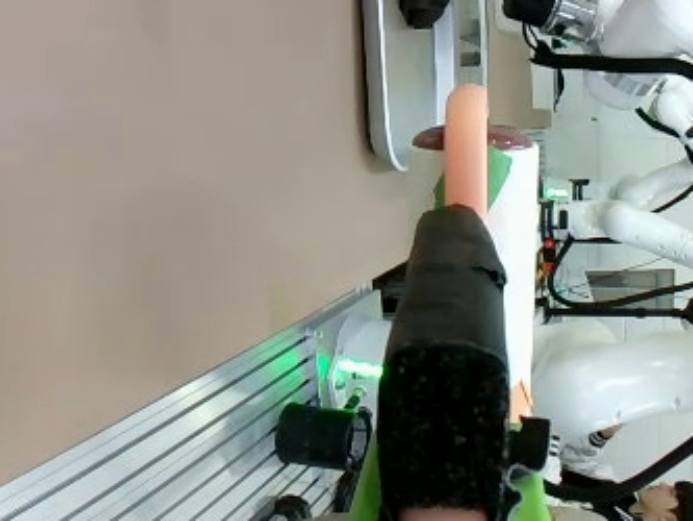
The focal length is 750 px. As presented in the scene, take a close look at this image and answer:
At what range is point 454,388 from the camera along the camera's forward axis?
101 mm

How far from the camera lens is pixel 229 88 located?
55.8cm

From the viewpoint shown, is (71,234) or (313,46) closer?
(71,234)

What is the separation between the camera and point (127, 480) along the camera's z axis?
666mm

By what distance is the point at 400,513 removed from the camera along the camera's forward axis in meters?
0.10

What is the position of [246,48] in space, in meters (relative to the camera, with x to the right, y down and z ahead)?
(-0.080, -0.166, 0.575)

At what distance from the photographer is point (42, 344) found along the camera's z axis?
1.299 ft

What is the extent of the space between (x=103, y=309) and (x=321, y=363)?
0.63m

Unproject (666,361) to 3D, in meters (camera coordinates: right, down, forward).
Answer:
(0.400, 0.130, 0.882)

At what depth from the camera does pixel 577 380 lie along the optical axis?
905 mm

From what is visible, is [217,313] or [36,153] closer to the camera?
[36,153]

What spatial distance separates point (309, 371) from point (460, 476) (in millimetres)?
932

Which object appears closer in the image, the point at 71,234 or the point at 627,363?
the point at 71,234

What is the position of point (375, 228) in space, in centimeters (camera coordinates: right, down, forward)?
(3.2, -3.6, 84.4)

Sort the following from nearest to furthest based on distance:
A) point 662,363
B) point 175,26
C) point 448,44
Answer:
point 175,26 < point 662,363 < point 448,44

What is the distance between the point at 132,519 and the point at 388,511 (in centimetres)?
63.8

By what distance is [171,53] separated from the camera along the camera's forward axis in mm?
489

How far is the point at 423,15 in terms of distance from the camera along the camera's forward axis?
0.92m

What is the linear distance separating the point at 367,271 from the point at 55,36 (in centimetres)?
49.1

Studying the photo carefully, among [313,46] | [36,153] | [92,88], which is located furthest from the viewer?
[313,46]

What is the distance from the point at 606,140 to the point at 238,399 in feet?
9.17

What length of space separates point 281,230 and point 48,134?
0.28 m

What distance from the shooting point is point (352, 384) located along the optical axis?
1.04 m
